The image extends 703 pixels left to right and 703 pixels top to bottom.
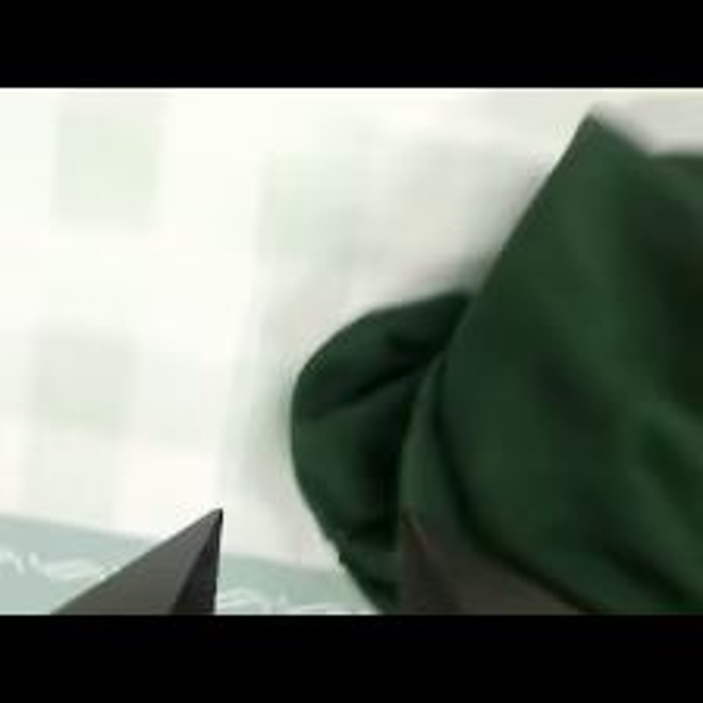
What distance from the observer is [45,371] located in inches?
11.64

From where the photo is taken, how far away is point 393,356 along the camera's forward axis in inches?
11.21

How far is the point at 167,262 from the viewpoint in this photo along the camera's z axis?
0.288 metres

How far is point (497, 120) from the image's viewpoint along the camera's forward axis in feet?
0.900

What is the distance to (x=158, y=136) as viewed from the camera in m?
0.278

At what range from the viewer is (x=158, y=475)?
303 millimetres

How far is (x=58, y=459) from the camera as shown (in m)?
0.302

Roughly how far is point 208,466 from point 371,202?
12.6 centimetres

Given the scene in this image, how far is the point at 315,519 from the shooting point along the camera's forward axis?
29.9cm

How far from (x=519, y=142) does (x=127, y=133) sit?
151 mm

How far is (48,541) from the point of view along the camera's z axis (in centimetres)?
30.8

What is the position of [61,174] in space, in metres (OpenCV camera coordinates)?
(-0.096, -0.085, 0.284)

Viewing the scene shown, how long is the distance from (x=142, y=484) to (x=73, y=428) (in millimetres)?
37

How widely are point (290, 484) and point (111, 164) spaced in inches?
5.80

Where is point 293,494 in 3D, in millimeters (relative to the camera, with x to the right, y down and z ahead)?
(-5, 44, 302)

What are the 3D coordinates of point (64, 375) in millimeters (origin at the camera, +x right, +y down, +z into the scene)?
(-99, -6, 296)

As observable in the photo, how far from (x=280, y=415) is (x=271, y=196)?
0.088m
